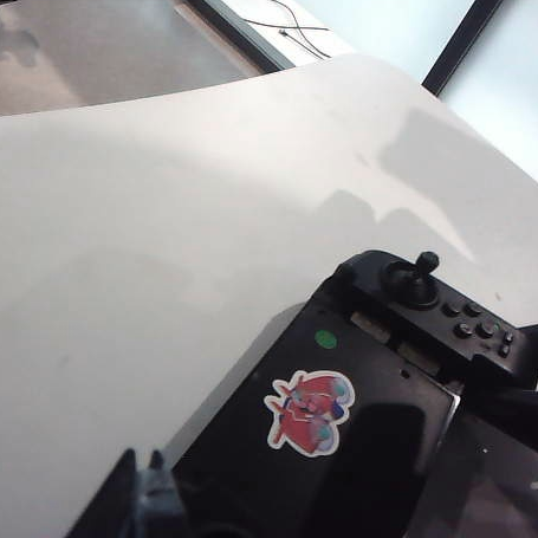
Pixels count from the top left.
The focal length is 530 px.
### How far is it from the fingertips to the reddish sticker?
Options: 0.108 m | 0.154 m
0.154 m

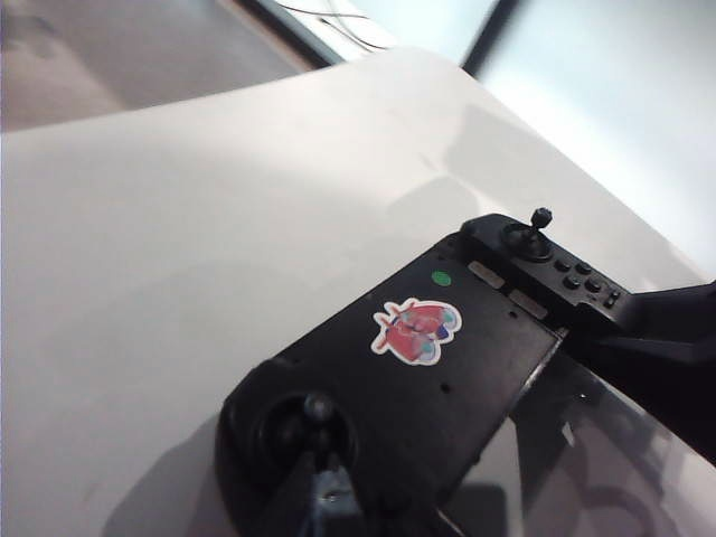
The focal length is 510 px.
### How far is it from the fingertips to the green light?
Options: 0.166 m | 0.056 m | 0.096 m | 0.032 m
0.166 m

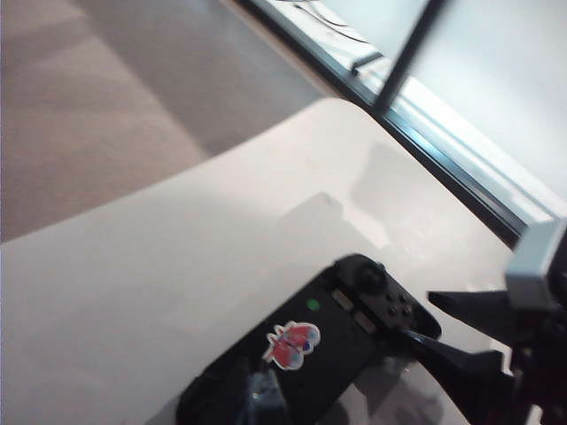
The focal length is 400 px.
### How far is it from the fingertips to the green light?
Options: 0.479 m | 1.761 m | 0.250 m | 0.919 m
0.250 m

